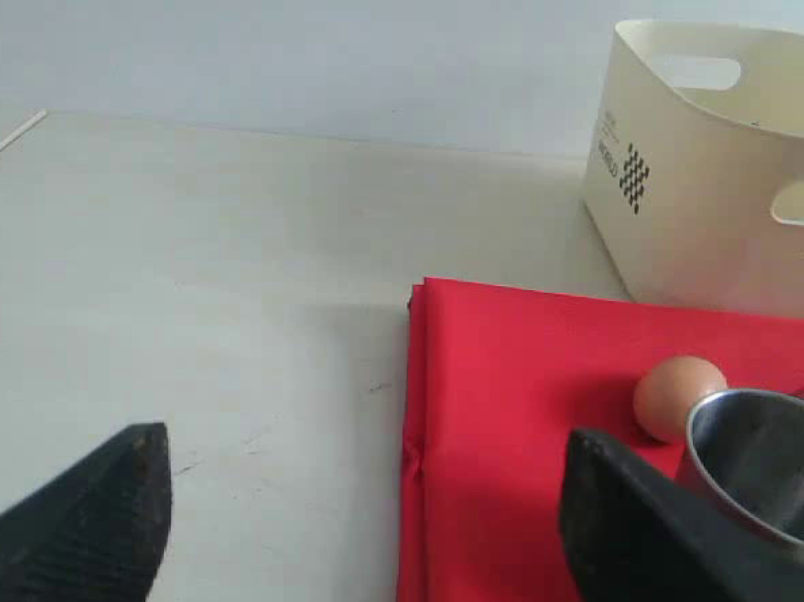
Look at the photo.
Prompt: Which side edge of the image is the cup not close to, right or left?
Response: left

Prompt: Suppose the egg at (675, 383) stays put and the gripper edges left from the camera's view. Does the gap between them shrink?
Response: no

